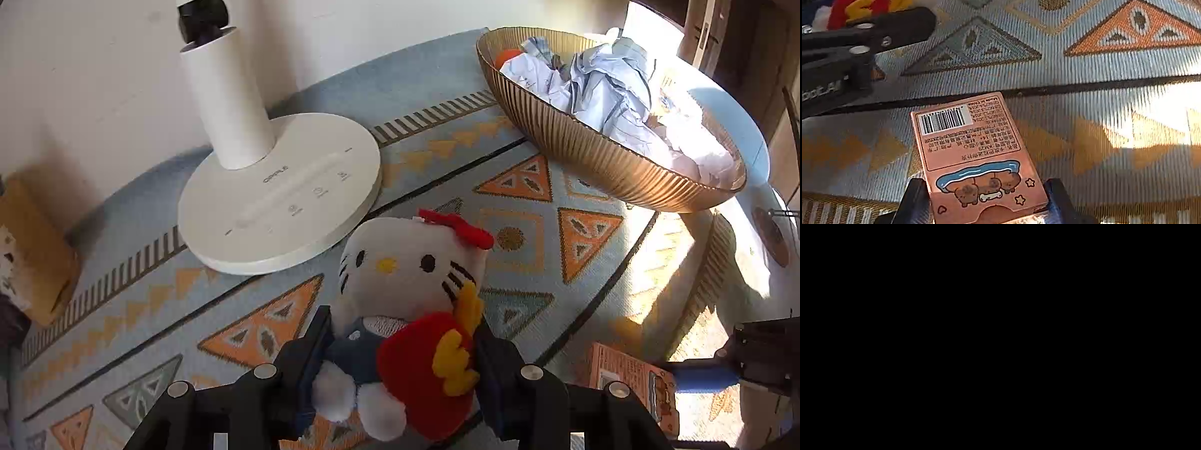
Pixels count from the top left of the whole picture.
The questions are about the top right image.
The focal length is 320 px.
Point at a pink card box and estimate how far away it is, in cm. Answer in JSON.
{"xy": [973, 162], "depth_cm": 11.6}
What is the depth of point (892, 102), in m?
0.189
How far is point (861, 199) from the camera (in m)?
0.160
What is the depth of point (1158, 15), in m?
0.158
